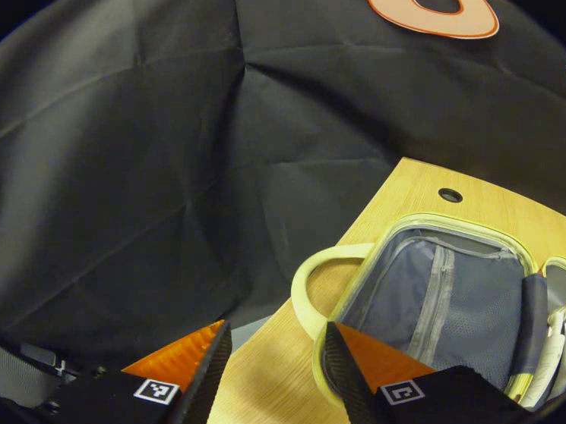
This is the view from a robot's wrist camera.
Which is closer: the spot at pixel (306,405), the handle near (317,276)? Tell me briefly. Going with the spot at pixel (306,405).
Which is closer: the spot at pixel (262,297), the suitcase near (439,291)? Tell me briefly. Going with the suitcase near (439,291).
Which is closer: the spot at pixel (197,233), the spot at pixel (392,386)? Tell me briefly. Going with the spot at pixel (392,386).
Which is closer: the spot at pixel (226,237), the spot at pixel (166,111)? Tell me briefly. Going with the spot at pixel (166,111).
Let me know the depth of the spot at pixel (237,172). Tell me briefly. I'd say 66.2 cm.
